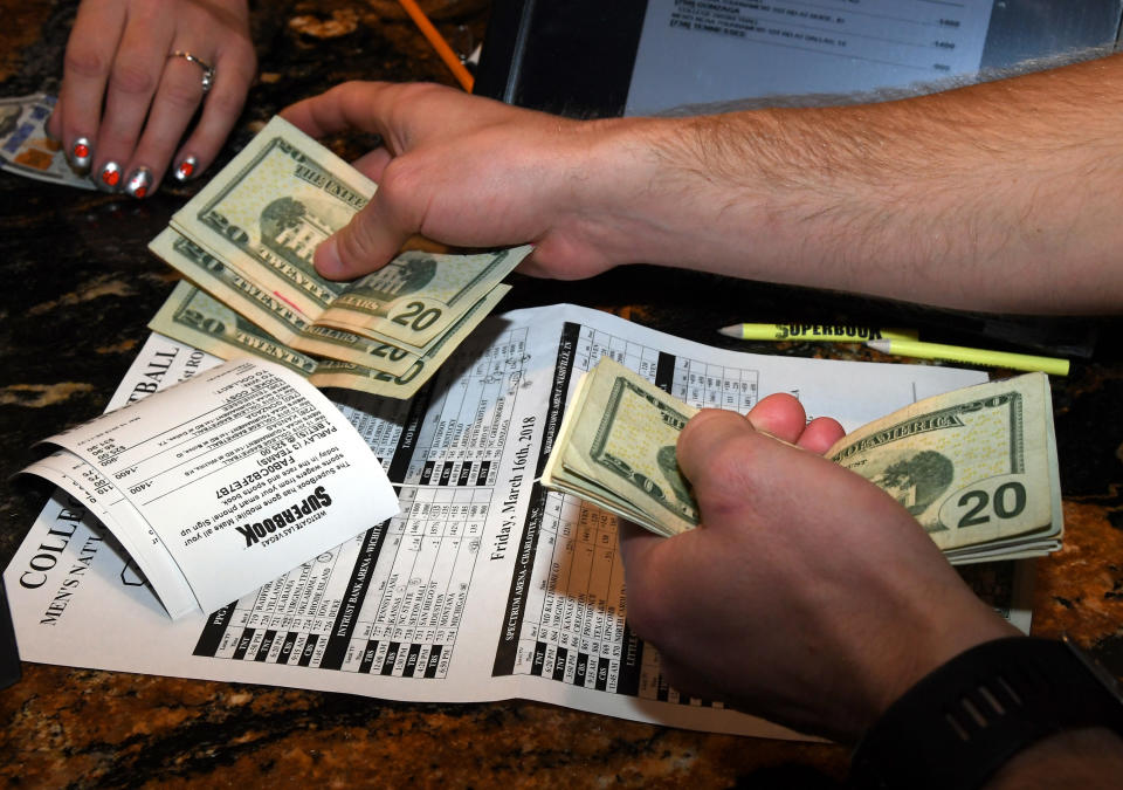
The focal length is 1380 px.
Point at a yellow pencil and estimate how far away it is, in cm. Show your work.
Pixel: (971, 356)
Endpoints: (866, 344), (1067, 368)
Size in the image = sqrt((1067 - 866)**2 + (368 - 344)**2) = 202 px
True size ~ 7.0 cm
Depth = focal length * true size / size in the image = 1380 * 7.0 / 202 = 47.8 cm
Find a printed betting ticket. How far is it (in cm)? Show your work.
Pixel: (222, 482)
Endpoints: (33, 472), (384, 475)
Size in the image = sqrt((384 - 33)**2 + (475 - 472)**2) = 351 px
True size ~ 10.4 cm
Depth = focal length * true size / size in the image = 1380 * 10.4 / 351 = 40.9 cm
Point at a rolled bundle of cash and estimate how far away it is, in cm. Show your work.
Pixel: (898, 452)
Endpoints: (555, 445), (1056, 473)
Size in the image = sqrt((1056 - 555)**2 + (473 - 445)**2) = 502 px
True size ~ 14.1 cm
Depth = focal length * true size / size in the image = 1380 * 14.1 / 502 = 38.8 cm
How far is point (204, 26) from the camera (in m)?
0.558
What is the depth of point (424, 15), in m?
0.612
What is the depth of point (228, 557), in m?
0.402
